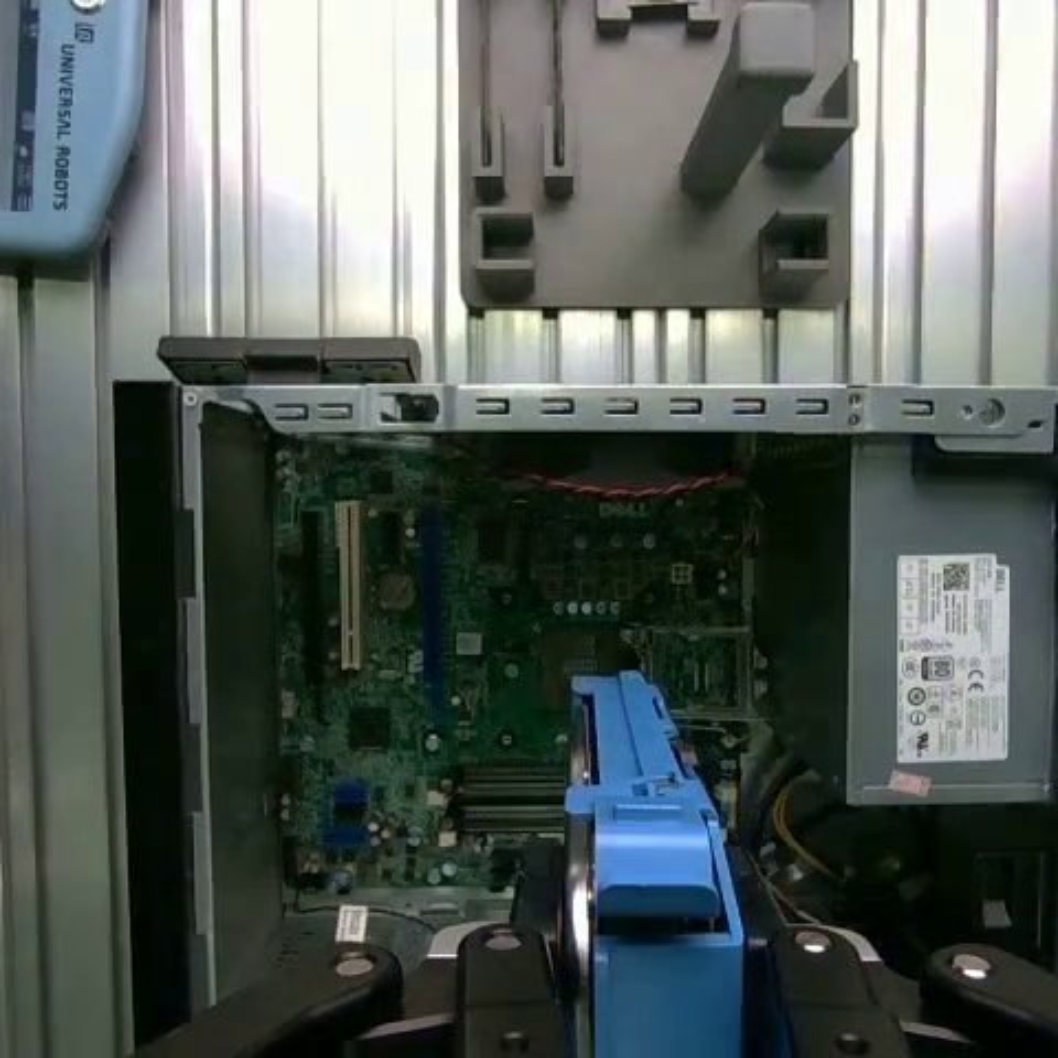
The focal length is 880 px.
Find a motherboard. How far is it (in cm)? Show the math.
Pixel: (452, 585)
Opposite edges: (281, 669), (762, 665)
Apparent size = √((762 − 281)² + (669 − 665)²) = 481 px
Physical size ≈ 25.0 cm
Distance from the camera = focal length × physical size / apparent size = 880 × 25.0 / 481 = 45.7 cm
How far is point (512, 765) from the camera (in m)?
0.462
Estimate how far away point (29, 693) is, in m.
0.470
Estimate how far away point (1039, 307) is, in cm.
48.1
